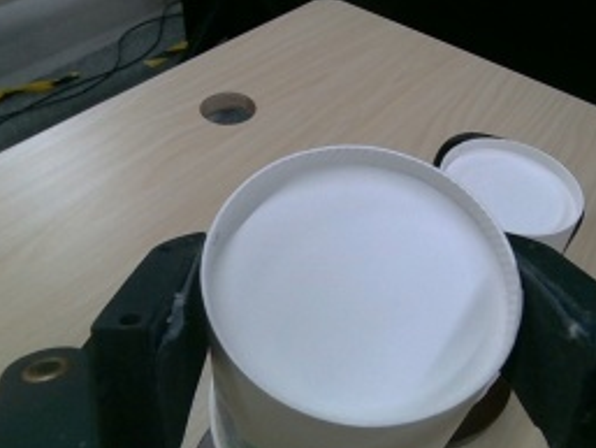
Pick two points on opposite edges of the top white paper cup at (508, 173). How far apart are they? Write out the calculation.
Actual span ≈ 5.4 cm
Edge pixels: (473, 139), (572, 234)
Apparent span = √((572 - 473)² + (234 - 139)²) = 137 px
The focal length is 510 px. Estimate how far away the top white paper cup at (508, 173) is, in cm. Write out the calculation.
Depth = focal length × actual span / apparent span = 510 × 5.4 / 137 = 20.1 cm
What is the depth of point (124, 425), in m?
0.071
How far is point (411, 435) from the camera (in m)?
0.075
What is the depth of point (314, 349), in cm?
8.0
